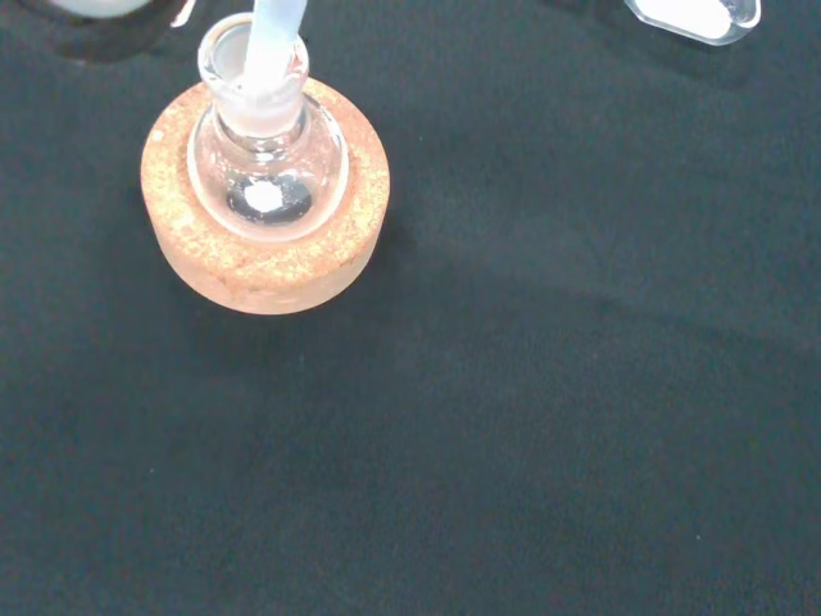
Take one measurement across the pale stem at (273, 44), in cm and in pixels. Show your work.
Real size ≈ 1.1 cm
Edge pixels: (248, 40), (293, 48)
Size in pixels = √((293 − 248)² + (48 − 40)²) = 46 px
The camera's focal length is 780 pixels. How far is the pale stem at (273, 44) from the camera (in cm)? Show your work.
Depth = focal length × real size ÷ size in pixels = 780 × 1.1 ÷ 46 = 18.7 cm
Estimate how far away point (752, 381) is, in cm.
29.0
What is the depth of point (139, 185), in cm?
27.2
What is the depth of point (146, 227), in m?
0.27
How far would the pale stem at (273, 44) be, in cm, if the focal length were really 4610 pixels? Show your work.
Depth = focal length × real size ÷ size in pixels = 4610 × 1.1 ÷ 46 = 110.2 cm
